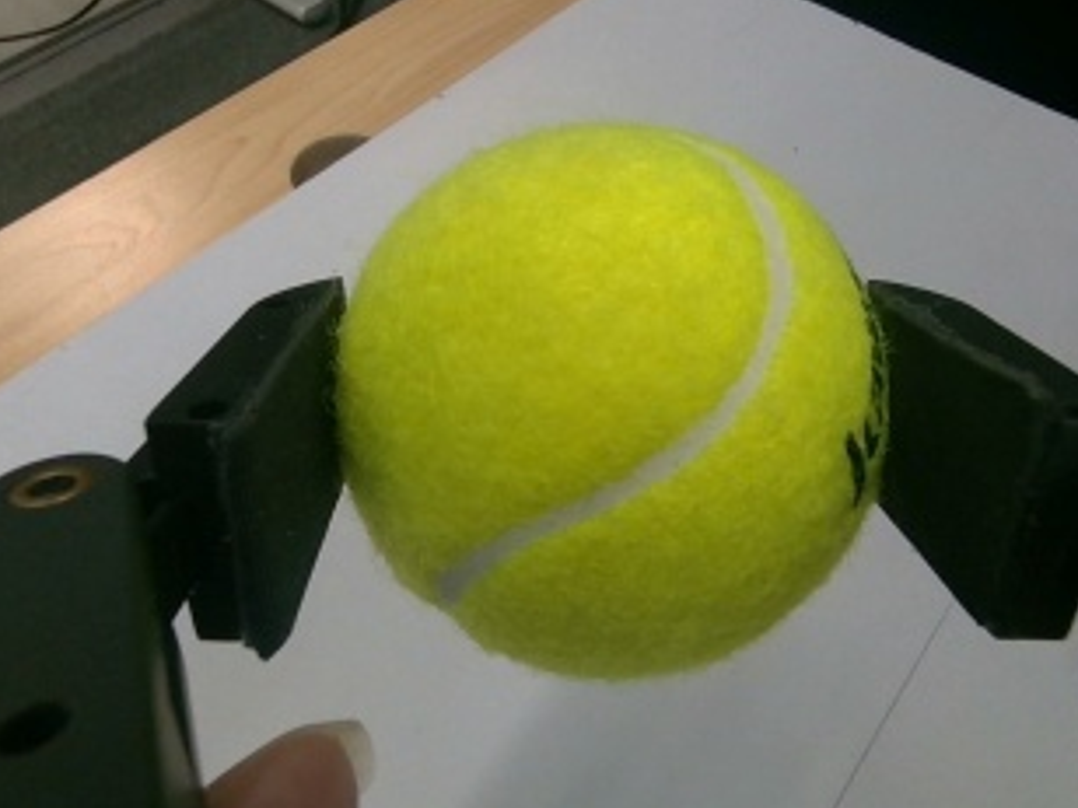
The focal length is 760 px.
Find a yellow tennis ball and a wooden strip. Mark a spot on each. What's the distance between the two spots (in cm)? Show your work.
Yellow tennis ball: pixel (610, 400), depth: about 7.9 cm
Wooden strip: pixel (75, 243), depth: about 34.6 cm
Offset across the image: about 23.6 cm
Depth offset = 34.6 - 7.9 = 26.7 cm
Total distance = sqrt(offset across the image^2 + depth offset^2) = sqrt(23.6^2 + 26.7^2) = 35.6 cm
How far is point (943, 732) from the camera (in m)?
0.220
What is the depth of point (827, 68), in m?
0.391
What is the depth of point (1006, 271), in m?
0.319
